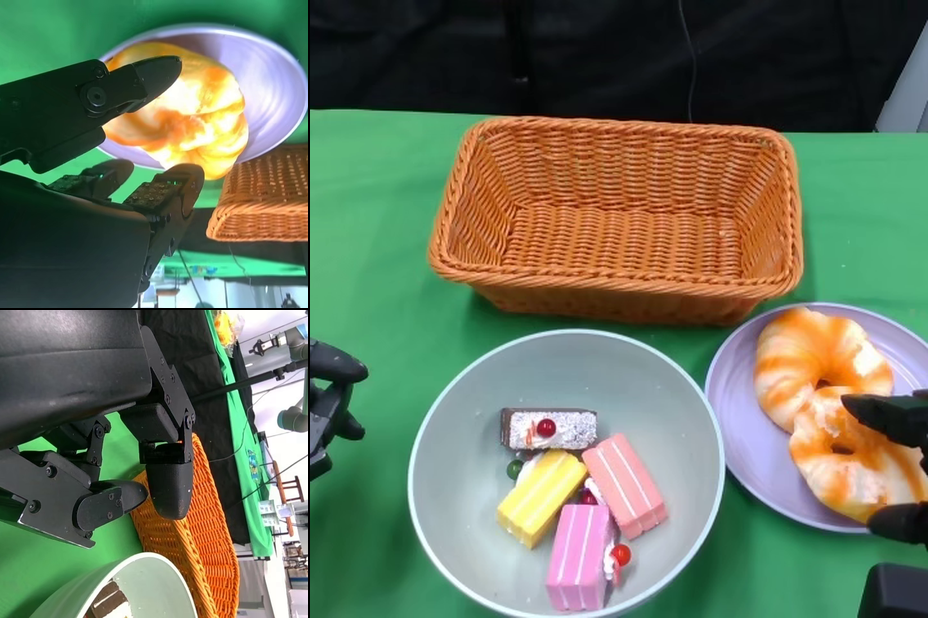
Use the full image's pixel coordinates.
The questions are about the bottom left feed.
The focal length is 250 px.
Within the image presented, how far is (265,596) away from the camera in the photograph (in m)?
1.110

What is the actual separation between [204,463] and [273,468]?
1.153m

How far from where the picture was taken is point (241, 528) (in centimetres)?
98.0

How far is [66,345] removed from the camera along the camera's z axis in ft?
0.201

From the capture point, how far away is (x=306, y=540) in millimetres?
1228

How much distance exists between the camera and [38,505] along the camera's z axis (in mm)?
82

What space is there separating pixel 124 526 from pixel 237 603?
240mm

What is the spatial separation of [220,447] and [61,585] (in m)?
0.764

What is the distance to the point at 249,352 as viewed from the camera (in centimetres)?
148.0

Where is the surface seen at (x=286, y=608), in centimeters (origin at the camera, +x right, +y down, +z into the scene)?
(71.9, 78.6, 133.1)

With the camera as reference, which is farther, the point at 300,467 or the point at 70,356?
the point at 300,467

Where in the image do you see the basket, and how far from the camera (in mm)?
(204, 541), 476 mm

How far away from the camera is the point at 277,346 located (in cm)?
143.2

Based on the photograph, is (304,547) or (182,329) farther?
(304,547)

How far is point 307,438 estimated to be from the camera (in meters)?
2.025

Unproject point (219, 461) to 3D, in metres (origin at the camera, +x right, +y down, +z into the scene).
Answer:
(0.242, -0.008, 0.922)

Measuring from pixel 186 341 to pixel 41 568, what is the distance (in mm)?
794

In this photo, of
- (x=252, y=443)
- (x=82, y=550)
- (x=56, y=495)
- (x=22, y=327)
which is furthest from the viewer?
(x=252, y=443)
